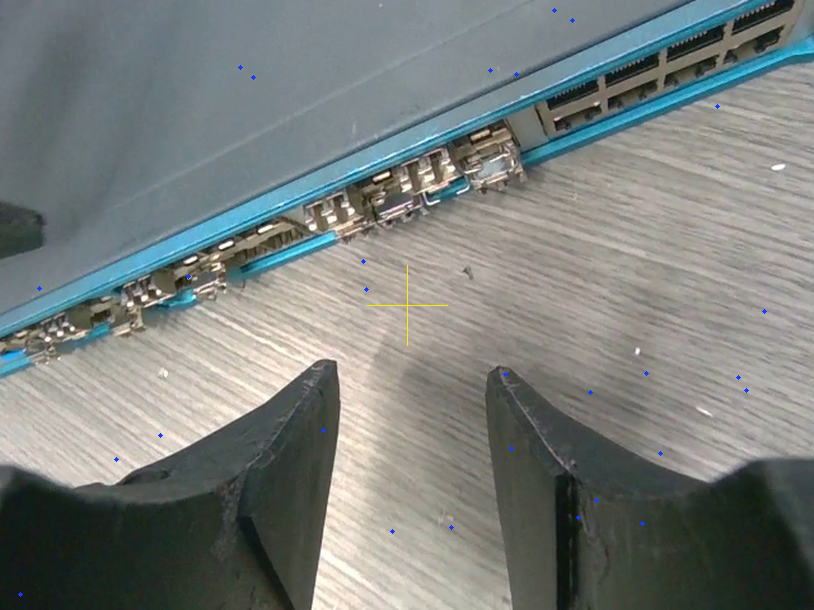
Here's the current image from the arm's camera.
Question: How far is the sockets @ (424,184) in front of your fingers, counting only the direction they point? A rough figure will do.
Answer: Something like 3 centimeters.

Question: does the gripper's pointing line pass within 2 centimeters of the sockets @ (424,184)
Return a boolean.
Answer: false

